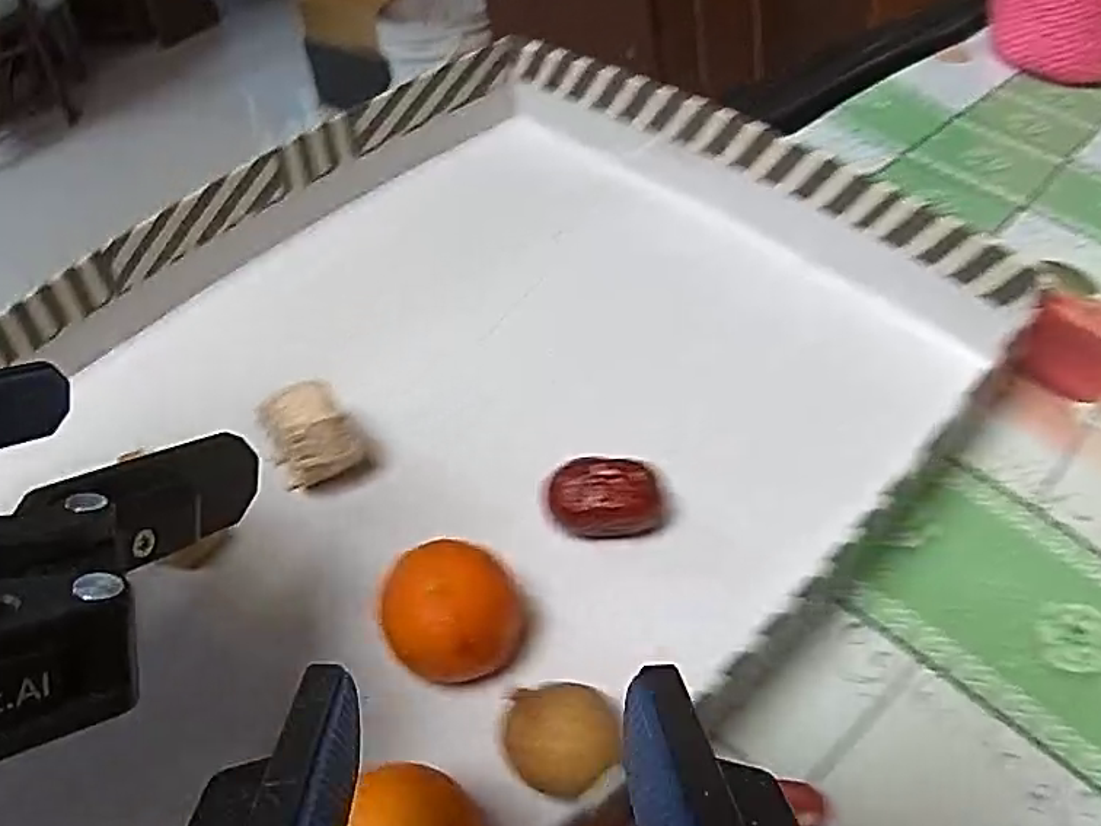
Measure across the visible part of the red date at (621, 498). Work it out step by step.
Physical size ≈ 2.8 cm
Edge pixels: (546, 498), (663, 498)
Size in pixels = 663 − 546 = 117 px
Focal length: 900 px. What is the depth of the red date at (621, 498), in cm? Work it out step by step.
Distance from the camera = focal length × physical size ÷ size in pixels = 900 × 2.8 ÷ 117 = 21.5 cm
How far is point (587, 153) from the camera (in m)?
0.328
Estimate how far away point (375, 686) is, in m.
0.198
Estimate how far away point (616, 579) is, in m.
0.210
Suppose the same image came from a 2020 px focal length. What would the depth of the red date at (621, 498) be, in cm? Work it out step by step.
Distance from the camera = focal length × physical size ÷ size in pixels = 2020 × 2.8 ÷ 117 = 48.3 cm
